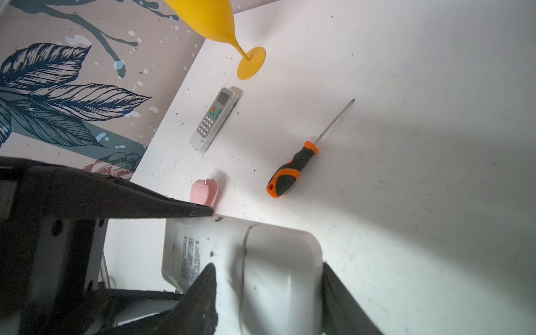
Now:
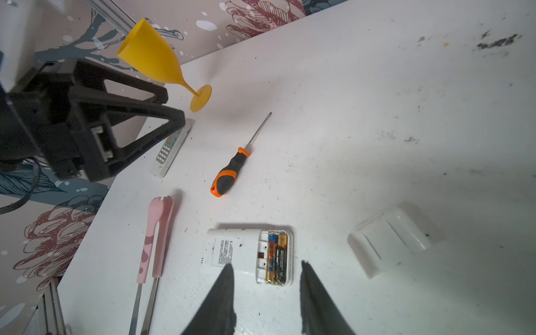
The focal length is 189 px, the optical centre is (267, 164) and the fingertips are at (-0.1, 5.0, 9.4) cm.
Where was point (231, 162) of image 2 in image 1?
[294, 158]
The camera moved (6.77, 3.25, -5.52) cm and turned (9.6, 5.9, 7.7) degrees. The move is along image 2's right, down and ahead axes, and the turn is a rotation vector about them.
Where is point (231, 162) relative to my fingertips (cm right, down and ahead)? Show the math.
Match in image 1: (294, 158)
Lens distortion: small
Corrected for the turn = (294, 158) rotated by (-9.6, -5.9, -7.7) degrees = (276, 187)
Parallax in x = 276 - 231 = 45 px
Pixels from centre = 276 - 267 = 9 px
Depth = (focal length · move right - pixels from centre · move ahead) / parallax = (189 · 6.77 - 9 · (-5.52)) / 45 = (1279.53 - (-49.68)) / 45 = 1329.21 / 45 = 29.5 cm
Right of the camera = (x - centre x) · depth / focal length = (231 - 267) · 29.5 / 189 = -5.6 cm
Down from the camera = (y - centre y) · depth / focal length = (162 - 164) · 29.5 / 189 = -0.3 cm
From the fingertips = (right, down, depth) - fingertips = (-5.6, -0.3, 29.5) - (-0.1, 5.0, 9.4) = (-5.5, -5.3, 20.1) cm
If I closed now, would that point be between the fingertips? no
